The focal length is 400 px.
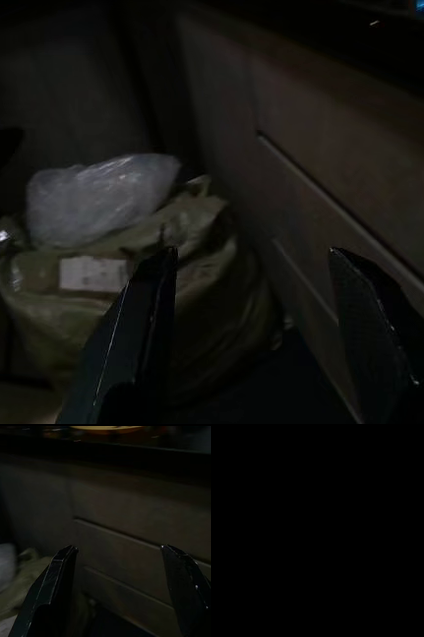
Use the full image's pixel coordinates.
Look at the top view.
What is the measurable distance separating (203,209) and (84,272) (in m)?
0.272

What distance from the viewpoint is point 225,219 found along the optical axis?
894 mm

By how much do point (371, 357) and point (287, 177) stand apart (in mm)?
525

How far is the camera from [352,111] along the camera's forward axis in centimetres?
37.5

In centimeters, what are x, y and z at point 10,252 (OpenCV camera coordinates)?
(-41.6, 8.3, 83.6)

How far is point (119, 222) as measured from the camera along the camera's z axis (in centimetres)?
89.4

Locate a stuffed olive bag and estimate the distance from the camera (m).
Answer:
(200,302), 0.791 m

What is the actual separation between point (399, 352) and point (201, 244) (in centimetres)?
77.1

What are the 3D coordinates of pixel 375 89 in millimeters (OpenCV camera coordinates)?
(137, -103, 330)

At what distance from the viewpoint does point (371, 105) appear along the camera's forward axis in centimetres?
34.3

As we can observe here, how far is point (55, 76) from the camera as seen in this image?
0.982 m

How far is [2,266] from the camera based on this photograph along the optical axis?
0.821 metres

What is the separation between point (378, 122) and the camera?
34.3 cm

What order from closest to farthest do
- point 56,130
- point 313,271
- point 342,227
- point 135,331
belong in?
1. point 135,331
2. point 342,227
3. point 313,271
4. point 56,130

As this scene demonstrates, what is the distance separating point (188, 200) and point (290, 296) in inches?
12.09

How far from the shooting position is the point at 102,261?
76.2 centimetres

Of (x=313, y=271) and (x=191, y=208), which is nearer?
(x=313, y=271)

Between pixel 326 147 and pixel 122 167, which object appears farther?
pixel 122 167
